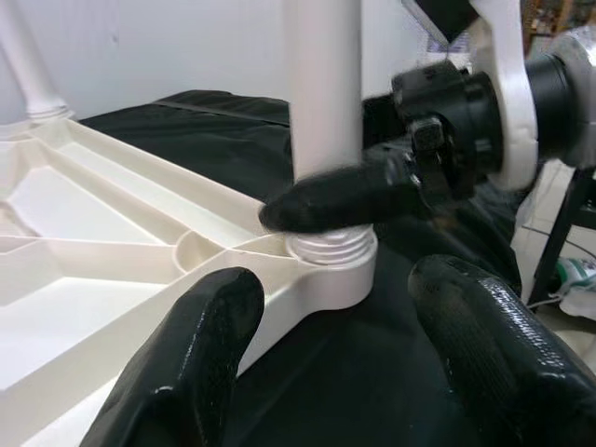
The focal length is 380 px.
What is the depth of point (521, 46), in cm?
14.4
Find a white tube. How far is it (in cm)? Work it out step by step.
Position in the image: (323, 56)
Opposite edges: (290, 89), (360, 88)
Span in the image = √((360 − 290)² + (89 − 88)²) = 70 px
Real span ≈ 3.1 cm
Distance from the camera = focal length × real span / span in the image = 380 × 3.1 / 70 = 16.8 cm
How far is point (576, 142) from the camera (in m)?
0.156
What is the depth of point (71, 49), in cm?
53.1
